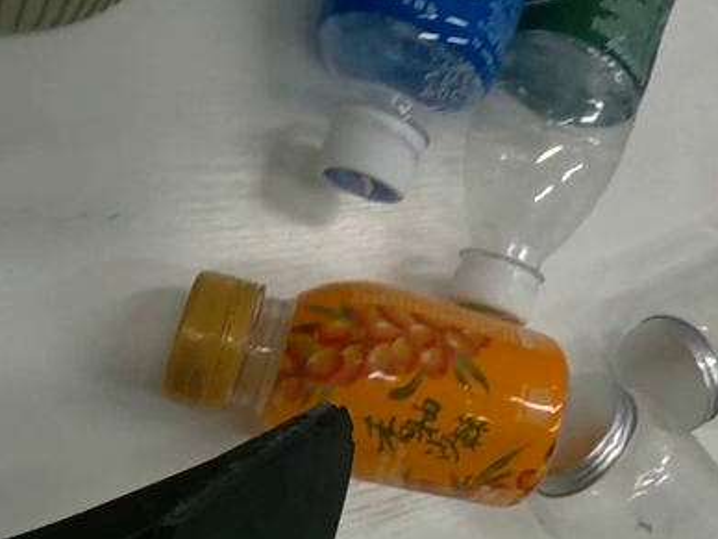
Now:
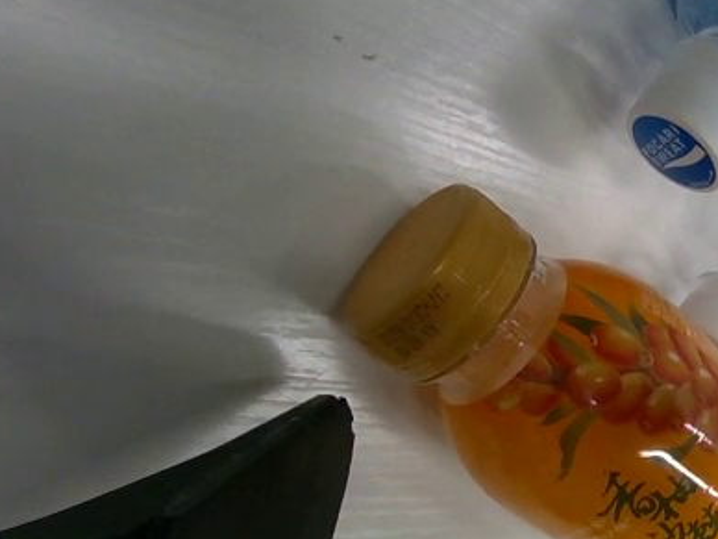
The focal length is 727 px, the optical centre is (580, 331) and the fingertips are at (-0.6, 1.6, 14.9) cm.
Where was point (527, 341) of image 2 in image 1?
[272, 354]
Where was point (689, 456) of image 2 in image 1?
[422, 387]
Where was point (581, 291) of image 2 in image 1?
[305, 308]
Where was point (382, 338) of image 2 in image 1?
[176, 390]
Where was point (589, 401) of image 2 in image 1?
[324, 376]
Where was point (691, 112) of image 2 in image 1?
[345, 155]
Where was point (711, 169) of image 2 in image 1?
[384, 186]
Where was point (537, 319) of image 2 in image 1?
[276, 338]
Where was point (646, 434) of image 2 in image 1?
[378, 383]
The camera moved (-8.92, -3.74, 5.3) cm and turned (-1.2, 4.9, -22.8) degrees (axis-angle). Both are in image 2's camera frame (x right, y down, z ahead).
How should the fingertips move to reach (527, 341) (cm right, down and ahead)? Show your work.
In image 1: (272, 354)
Lens distortion: small
With the camera's turn undone = (272, 354) rotated by (1.2, -4.9, 22.8) degrees = (216, 201)
Disparity in x = 216 - 527 = -311 px
Pixels from centre = 216 - 580 = -364 px
Depth = (focal length * move right - pixels from centre * move ahead) / disparity = (727 * (-8.92) - (-364) * 5.3) / (-311) = (-6484.84 - (-1929.2)) / (-311) = -4555.64 / (-311) = 14.6 cm
Right of the camera = (x - centre x) * depth / focal length = (527 - 580) * 14.6 / 727 = -1.1 cm
Down from the camera = (y - centre y) * depth / focal length = (341 - 331) * 14.6 / 727 = 0.2 cm
Offset = (right, down, depth) - fingertips = (-1.1, 0.2, 14.6) - (-0.6, 1.6, 14.9) = (-0.5, -1.4, -0.3) cm
If I closed now, would that point be between the fingertips? maybe
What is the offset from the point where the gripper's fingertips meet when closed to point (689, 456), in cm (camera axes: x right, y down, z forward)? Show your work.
In image 1: (422, 387)
Lens distortion: small
With the camera's turn undone = (422, 387) rotated by (1.2, -4.9, 22.8) degrees = (351, 294)
Disparity in x = 351 - 689 = -338 px
Pixels from centre = 351 - 580 = -229 px
Depth = (focal length * move right - pixels from centre * move ahead) / disparity = (727 * (-8.92) - (-229) * 5.3) / (-338) = (-6484.84 - (-1213.7)) / (-338) = -5271.14 / (-338) = 15.6 cm
Right of the camera = (x - centre x) * depth / focal length = (689 - 580) * 15.6 / 727 = 2.3 cm
Down from the camera = (y - centre y) * depth / focal length = (456 - 331) * 15.6 / 727 = 2.7 cm
Offset = (right, down, depth) - fingertips = (2.3, 2.7, 15.6) - (-0.6, 1.6, 14.9) = (2.9, 1.1, 0.7) cm
If I closed now, would that point be between the fingertips? maybe
